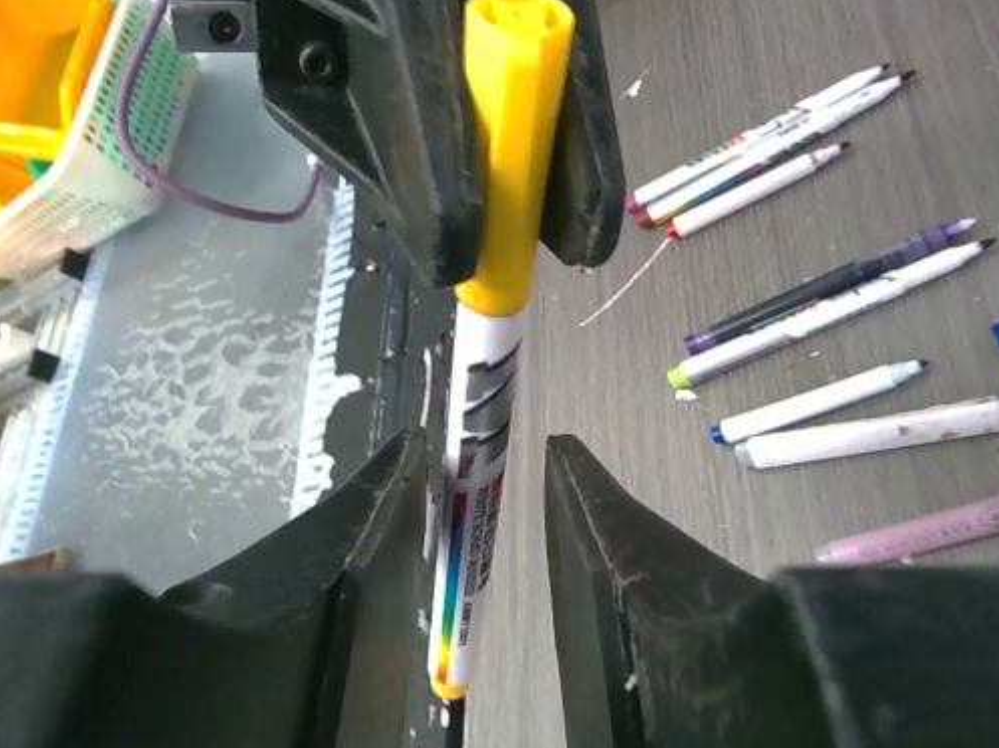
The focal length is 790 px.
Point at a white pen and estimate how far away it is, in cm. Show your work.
Pixel: (893, 284)
Edges: (671, 380), (993, 240)
Apparent size = sqrt((993 - 671)**2 + (380 - 240)**2) = 351 px
True size ~ 13.3 cm
Distance = focal length * true size / apparent size = 790 * 13.3 / 351 = 29.9 cm
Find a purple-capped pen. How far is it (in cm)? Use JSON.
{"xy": [923, 244], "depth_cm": 30.4}
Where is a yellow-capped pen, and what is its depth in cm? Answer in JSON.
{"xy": [517, 25], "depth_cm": 9.4}
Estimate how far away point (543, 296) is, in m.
0.42
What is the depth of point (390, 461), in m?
0.12
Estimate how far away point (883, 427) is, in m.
0.28
